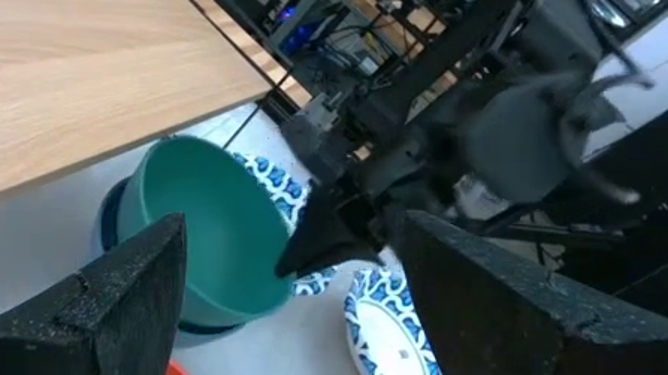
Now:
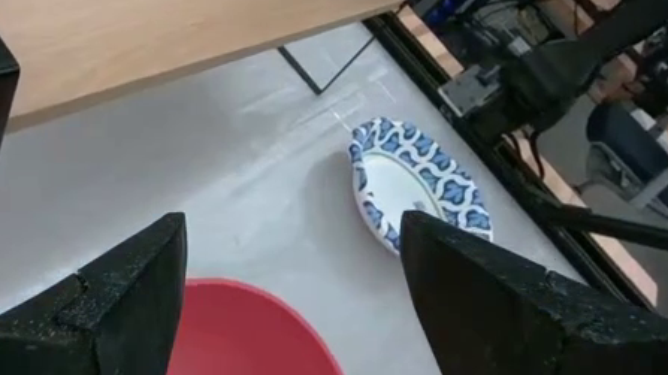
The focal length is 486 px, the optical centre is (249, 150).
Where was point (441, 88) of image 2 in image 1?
[292, 118]
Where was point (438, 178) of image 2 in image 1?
[292, 206]
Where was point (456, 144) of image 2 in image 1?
[310, 167]
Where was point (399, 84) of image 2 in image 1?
[254, 118]
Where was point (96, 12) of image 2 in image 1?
out of view
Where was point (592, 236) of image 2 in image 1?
hidden
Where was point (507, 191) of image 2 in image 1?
hidden
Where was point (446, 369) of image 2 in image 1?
on the gripper
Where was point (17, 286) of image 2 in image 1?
out of view
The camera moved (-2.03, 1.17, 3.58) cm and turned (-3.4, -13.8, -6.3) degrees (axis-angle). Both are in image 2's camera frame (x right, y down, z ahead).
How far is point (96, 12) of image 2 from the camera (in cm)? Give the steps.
In image 1: out of view, so can't triangulate
Depth by eye ≈ 23.9 cm
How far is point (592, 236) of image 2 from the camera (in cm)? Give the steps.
In image 1: hidden, so can't triangulate
Depth by eye ≈ 70.0 cm
